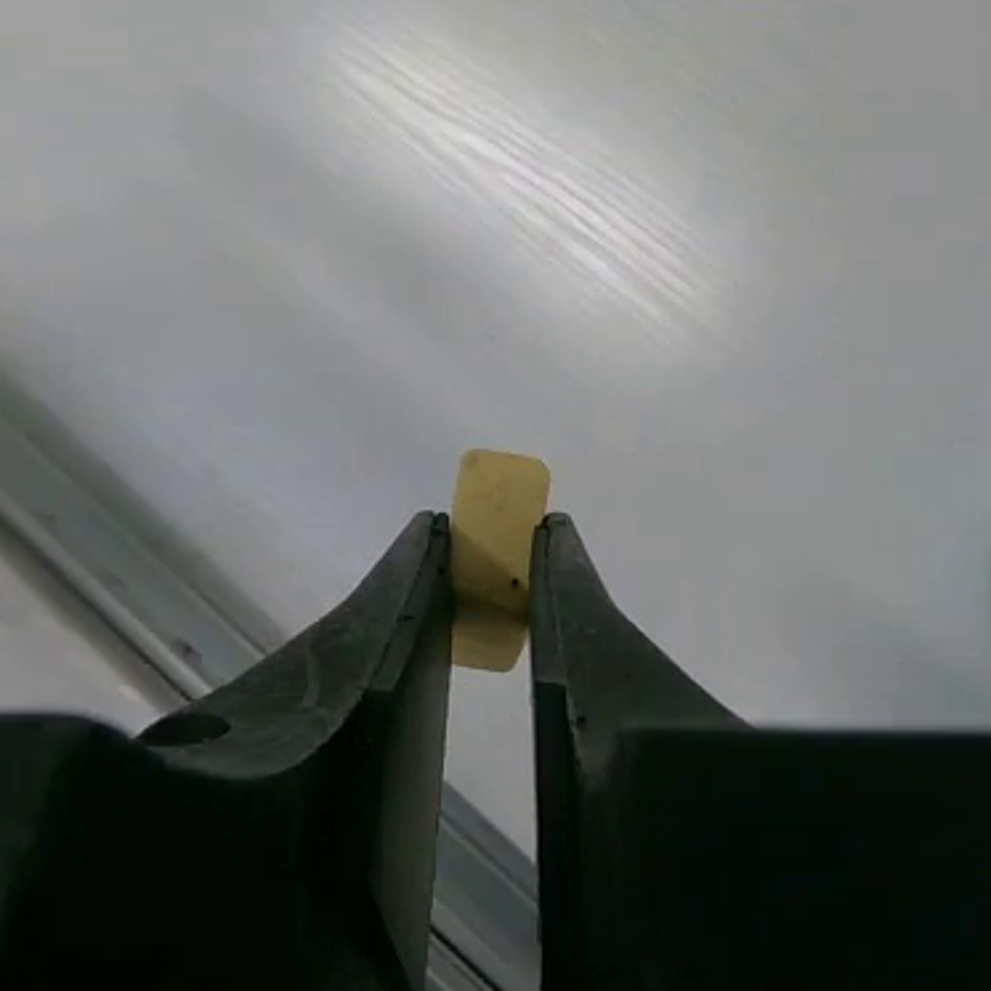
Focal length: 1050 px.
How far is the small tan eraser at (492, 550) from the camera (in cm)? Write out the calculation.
Actual size ≈ 3.0 cm
Edge pixels: (473, 668), (508, 455)
Apparent size = √((508 − 473)² + (668 − 455)²) = 216 px
Distance from the camera = focal length × actual size ÷ apparent size = 1050 × 3.0 ÷ 216 = 14.6 cm
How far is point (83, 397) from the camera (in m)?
0.483
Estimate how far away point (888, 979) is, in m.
0.029
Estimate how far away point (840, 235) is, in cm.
39.3
